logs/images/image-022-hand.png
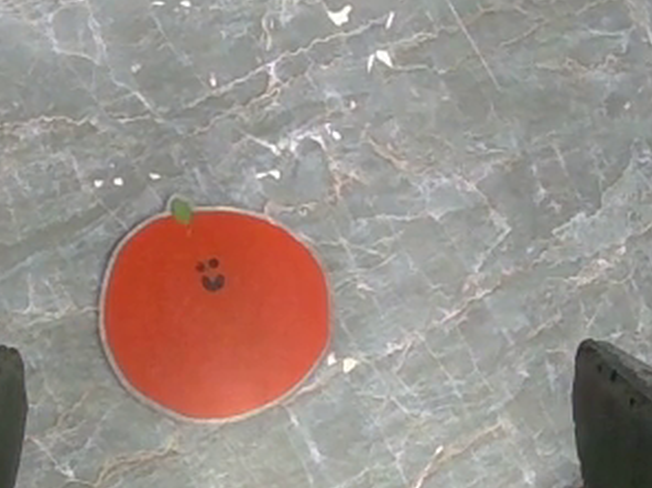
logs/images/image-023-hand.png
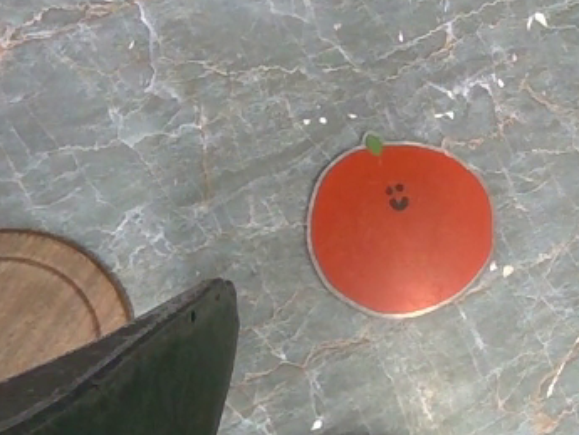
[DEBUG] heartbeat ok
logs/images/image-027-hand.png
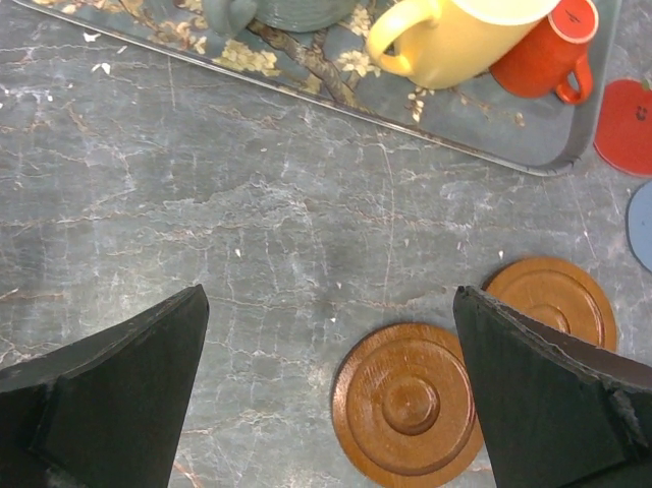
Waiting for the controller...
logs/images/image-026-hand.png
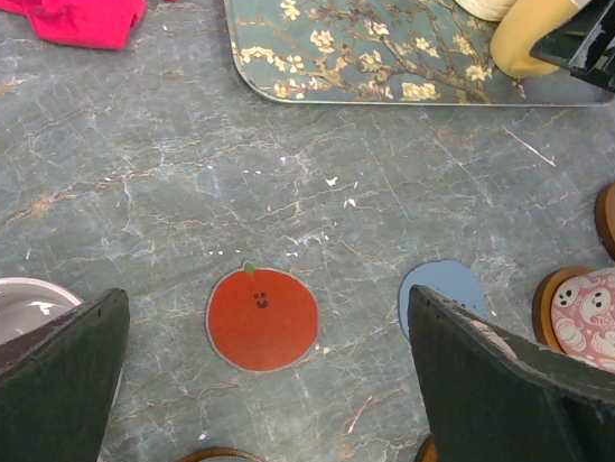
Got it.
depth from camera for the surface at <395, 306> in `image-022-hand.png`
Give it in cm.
It's roughly 37.8 centimeters from the lens.
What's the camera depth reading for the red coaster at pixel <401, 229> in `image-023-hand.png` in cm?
It's about 32.8 centimeters away.
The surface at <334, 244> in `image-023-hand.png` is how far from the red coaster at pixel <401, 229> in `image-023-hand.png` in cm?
Roughly 3.1 centimeters in a straight line.
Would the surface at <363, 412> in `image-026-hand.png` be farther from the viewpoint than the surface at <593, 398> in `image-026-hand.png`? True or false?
true
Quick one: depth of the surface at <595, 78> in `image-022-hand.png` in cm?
Approximately 43.7 centimeters.
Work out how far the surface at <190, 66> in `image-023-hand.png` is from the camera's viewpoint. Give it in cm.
The depth is 32.6 centimeters.
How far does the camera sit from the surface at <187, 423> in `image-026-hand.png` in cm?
Approximately 32.5 centimeters.
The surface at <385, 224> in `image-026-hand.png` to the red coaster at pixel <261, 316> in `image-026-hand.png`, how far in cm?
I get 13.9 centimeters.
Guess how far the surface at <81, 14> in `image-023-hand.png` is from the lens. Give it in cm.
The surface at <81, 14> in `image-023-hand.png` sits about 32.3 centimeters away.
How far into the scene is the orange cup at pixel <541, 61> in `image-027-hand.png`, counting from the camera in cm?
Depth: 30.0 centimeters.
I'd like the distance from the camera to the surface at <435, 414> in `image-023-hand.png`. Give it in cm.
It's 32.1 centimeters away.
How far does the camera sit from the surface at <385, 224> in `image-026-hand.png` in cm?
It's 42.8 centimeters away.
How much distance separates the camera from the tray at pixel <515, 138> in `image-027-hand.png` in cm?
Maybe 33.3 centimeters.
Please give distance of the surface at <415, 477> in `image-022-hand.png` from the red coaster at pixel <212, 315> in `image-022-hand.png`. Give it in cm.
About 10.1 centimeters apart.
